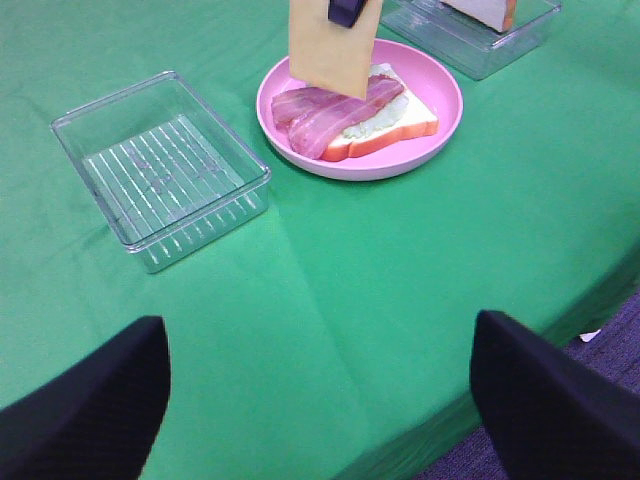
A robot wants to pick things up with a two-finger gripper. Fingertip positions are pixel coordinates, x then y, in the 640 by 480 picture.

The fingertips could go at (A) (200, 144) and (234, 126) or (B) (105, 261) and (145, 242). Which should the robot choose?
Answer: A

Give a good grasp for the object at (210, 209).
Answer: [[83, 208], [114, 193]]

